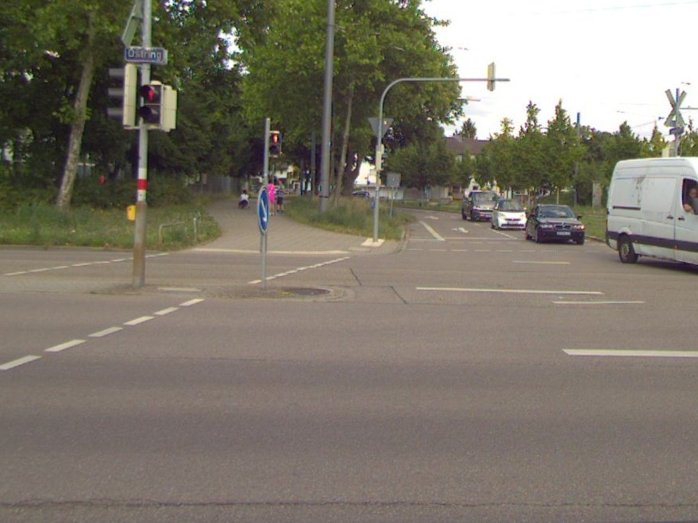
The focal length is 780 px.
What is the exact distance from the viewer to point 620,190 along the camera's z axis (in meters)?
19.3

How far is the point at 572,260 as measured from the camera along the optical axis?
17634 mm

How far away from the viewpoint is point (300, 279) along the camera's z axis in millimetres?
11991

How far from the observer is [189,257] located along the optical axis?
52.3 feet

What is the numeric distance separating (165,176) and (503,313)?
2900cm

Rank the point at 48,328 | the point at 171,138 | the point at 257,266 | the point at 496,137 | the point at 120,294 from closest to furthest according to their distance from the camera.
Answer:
the point at 48,328 → the point at 120,294 → the point at 257,266 → the point at 171,138 → the point at 496,137

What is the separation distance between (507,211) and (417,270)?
25.9m

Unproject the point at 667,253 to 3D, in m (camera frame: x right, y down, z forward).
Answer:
(7.22, -0.17, 17.38)

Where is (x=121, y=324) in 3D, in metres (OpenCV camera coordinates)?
(-2.28, 0.59, 8.12)

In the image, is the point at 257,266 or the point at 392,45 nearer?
the point at 257,266

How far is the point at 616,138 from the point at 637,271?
4583 cm

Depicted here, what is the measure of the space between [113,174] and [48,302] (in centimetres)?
2528

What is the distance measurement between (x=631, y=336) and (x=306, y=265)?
7582mm

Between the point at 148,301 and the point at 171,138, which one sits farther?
the point at 171,138

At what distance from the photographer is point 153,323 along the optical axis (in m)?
8.19

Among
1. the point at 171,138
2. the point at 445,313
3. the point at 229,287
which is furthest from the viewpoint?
the point at 171,138

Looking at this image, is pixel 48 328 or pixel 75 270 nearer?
pixel 48 328

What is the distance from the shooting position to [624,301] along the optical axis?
34.6 ft

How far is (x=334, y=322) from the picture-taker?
8.50 meters

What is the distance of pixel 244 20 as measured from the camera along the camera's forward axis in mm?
25879

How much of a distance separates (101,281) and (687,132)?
146 feet

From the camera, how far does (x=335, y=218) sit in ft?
97.6

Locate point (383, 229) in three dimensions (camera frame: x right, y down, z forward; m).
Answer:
(1.28, -1.11, 28.05)
